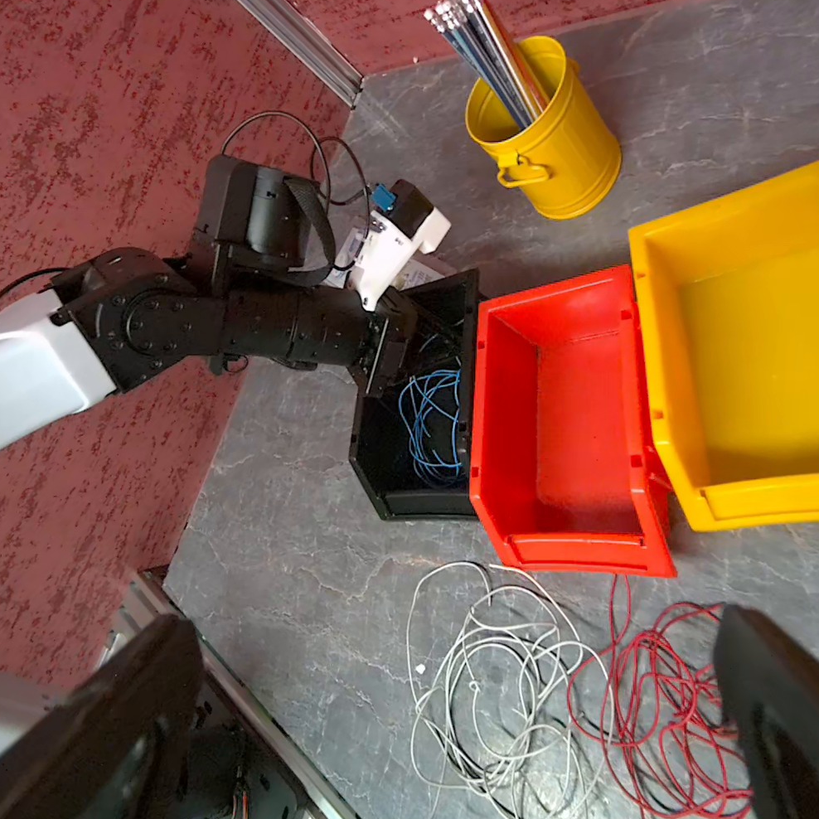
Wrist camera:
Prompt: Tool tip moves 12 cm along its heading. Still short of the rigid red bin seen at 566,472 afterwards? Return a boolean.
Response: True

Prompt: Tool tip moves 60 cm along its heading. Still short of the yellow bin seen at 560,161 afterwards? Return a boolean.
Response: False

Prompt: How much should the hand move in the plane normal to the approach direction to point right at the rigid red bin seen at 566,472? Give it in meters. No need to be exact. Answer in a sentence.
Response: It's 0.09 m right and 0.20 m down in the gripper's frame.

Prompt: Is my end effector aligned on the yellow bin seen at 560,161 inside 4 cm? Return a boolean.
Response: False

